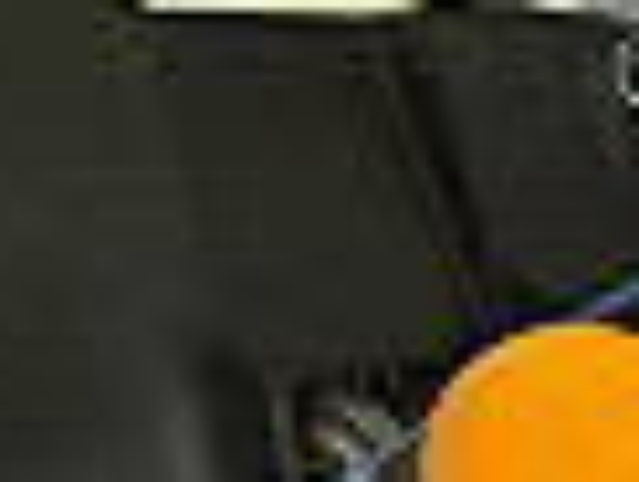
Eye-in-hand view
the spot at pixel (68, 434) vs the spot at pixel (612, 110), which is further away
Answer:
The spot at pixel (612, 110).
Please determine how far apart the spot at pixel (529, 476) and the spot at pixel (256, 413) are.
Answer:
28.7 cm.
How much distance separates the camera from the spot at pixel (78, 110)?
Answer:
47.5 cm.
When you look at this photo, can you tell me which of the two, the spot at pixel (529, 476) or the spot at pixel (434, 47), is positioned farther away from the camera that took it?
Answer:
The spot at pixel (434, 47).
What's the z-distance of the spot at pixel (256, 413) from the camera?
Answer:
41.9 cm.
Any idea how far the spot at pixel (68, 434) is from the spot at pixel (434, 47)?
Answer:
34.3 cm.
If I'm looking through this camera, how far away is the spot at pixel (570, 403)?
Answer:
15.5 cm.
